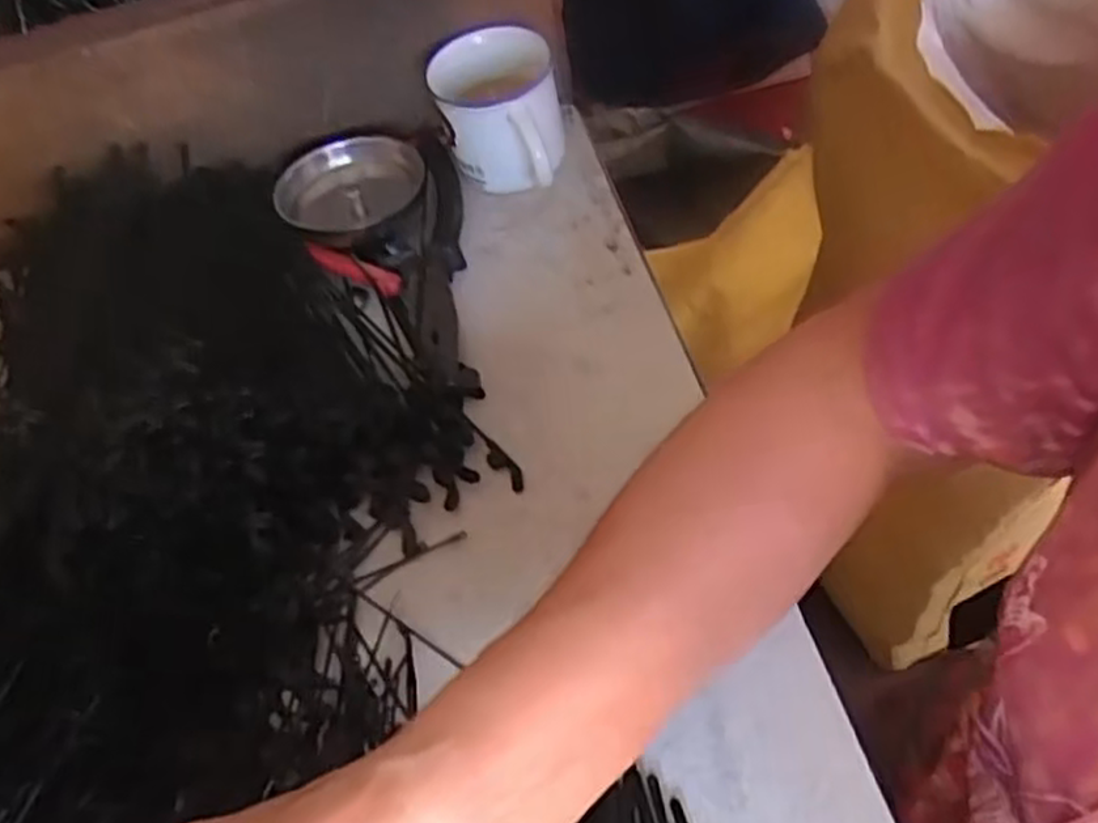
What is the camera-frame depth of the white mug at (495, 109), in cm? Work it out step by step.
Edge pixels: (498, 24), (498, 194)
Physical size across the line of sight: about 9.3 cm
Size in pixels = 194 - 24 = 170 px
Focal length: about 920 px
Depth = focal length * physical size / size in pixels = 920 * 9.3 / 170 = 50.3 cm
